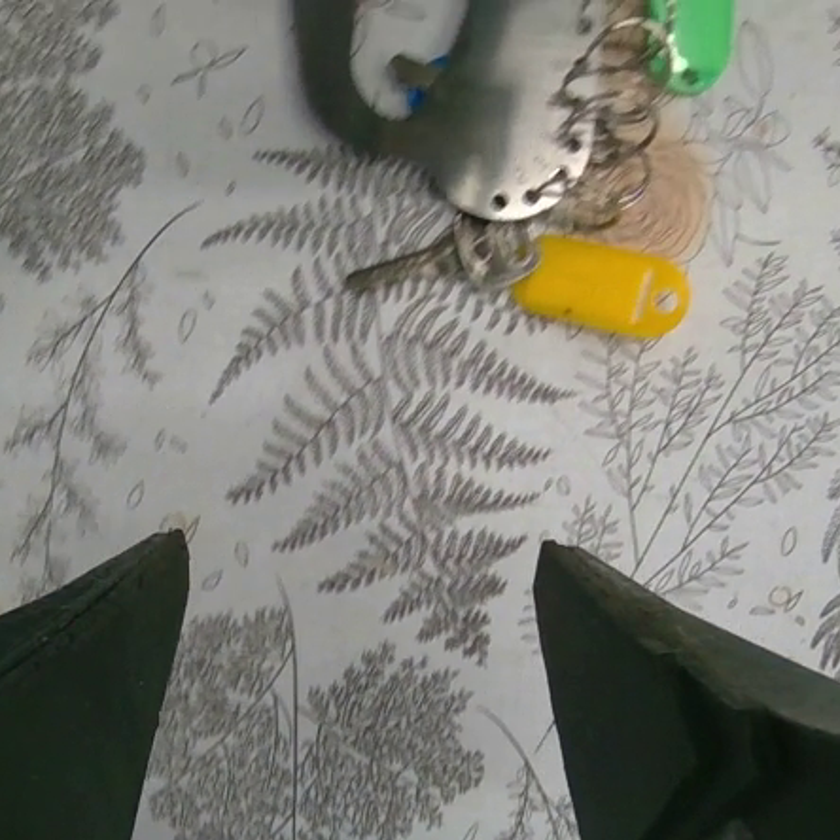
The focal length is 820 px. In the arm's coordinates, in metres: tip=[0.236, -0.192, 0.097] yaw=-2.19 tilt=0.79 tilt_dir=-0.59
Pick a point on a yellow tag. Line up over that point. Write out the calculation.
Yellow tag: pixel (606, 288)
Where the gripper would land: (367, 501)
Offset right in the image ≈ 0.063 m
Offset up in the image ≈ 0.060 m
Image right, in the arm's axes = (cos(yaw), sin(yaw)) = (cos(-2.19), sin(-2.19)) = (-0.580, -0.814)
Image up, in the arm's axes = (-sin(yaw), cos(yaw)) = (0.814, -0.580)
Move = offset right × image right + offset up × image up = 0.063 × (-0.580, -0.814) + 0.060 × (0.814, -0.580) = (0.012, -0.086) m
Goal = tip + move = (0.236, -0.192) + (0.012, -0.086) = (0.248, -0.278) m
Length of the move = √(0.012² + (-0.086)²) = 0.087 m
Lined up to begin with (within 0.02 m)? 0.087 ≥ 0.02, so no
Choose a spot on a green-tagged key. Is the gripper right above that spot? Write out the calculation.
Green-tagged key: pixel (689, 67)
Where the gripper would land: (367, 501)
Offset right in the image ≈ 0.085 m
Offset up in the image ≈ 0.118 m
Image right, in the arm's axes = (cos(yaw), sin(yaw)) = (cos(-2.19), sin(-2.19)) = (-0.580, -0.814)
Image up, in the arm's axes = (-sin(yaw), cos(yaw)) = (0.814, -0.580)
Move = offset right × image right + offset up × image up = 0.085 × (-0.580, -0.814) + 0.118 × (0.814, -0.580) = (0.047, -0.138) m
Goal = tip + move = (0.236, -0.192) + (0.047, -0.138) = (0.283, -0.330) m
Length of the move = √(0.047² + (-0.138)²) = 0.146 m
Lined up (within 0.02 m)? 0.146 ≥ 0.02, so no
